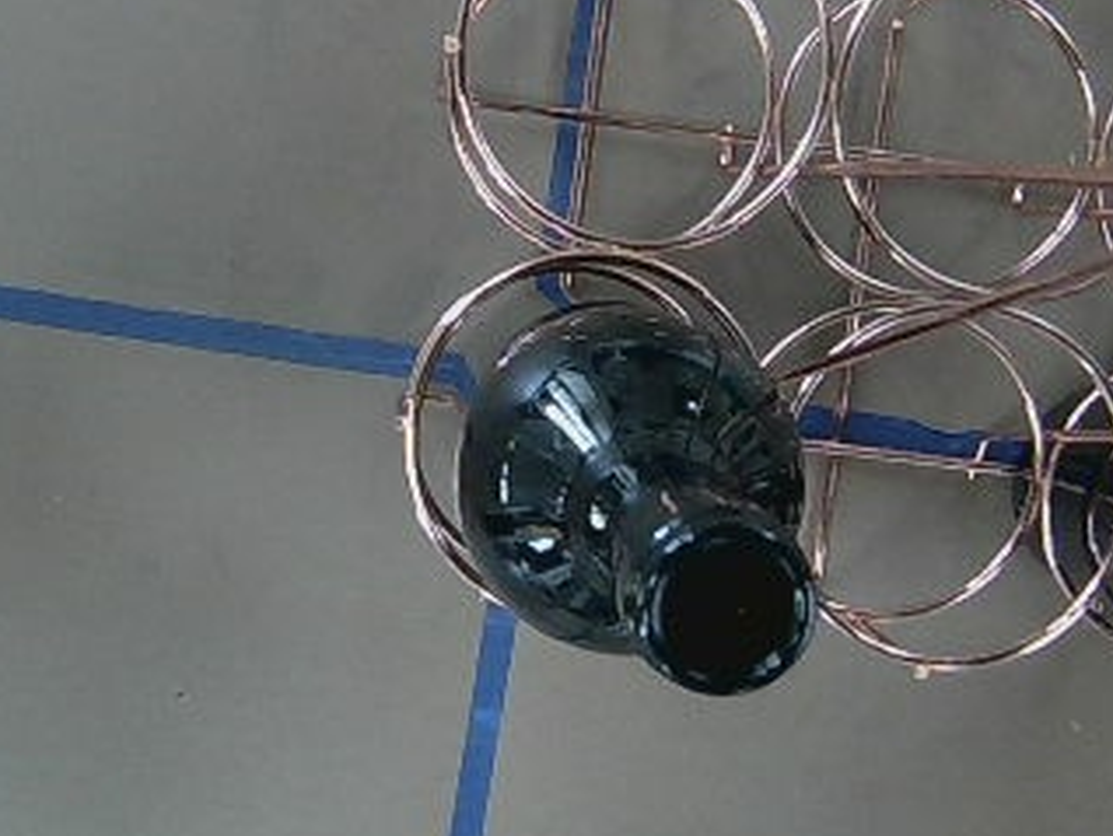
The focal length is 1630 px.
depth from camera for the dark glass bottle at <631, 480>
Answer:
About 29.6 cm.
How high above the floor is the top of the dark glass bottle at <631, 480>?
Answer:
About 25.6 cm.
